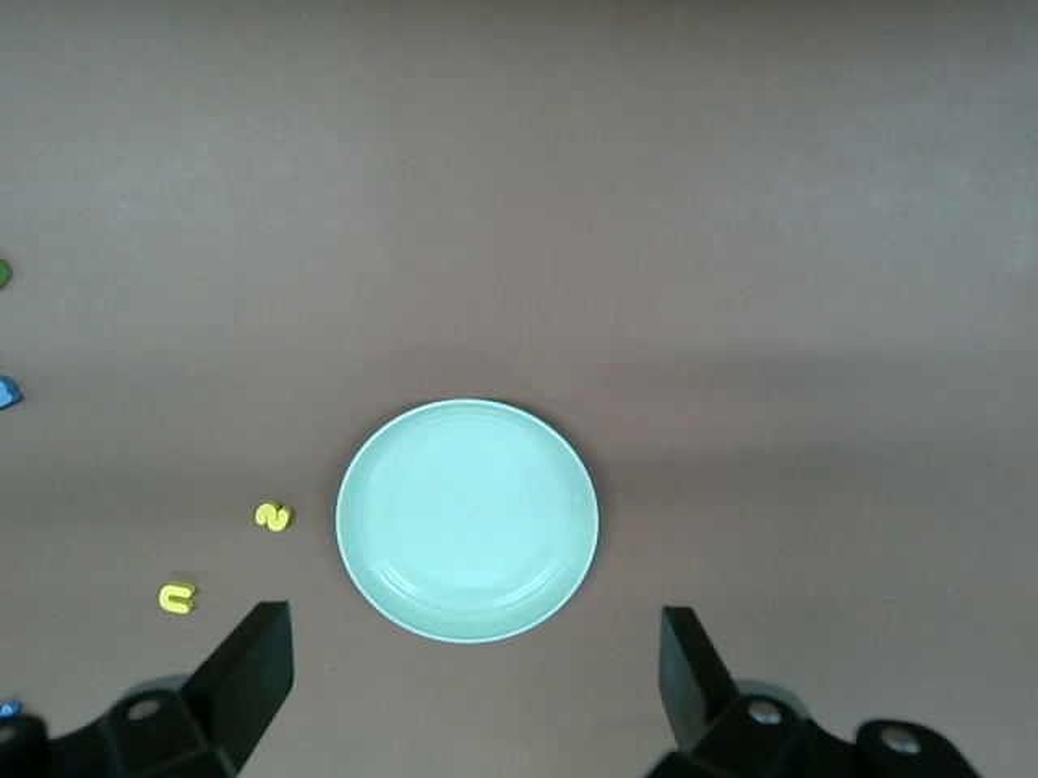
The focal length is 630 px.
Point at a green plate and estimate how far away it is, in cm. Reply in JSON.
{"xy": [467, 521], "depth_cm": 49.7}
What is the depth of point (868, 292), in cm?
47.1
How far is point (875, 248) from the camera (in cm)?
46.4
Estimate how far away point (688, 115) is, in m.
0.443
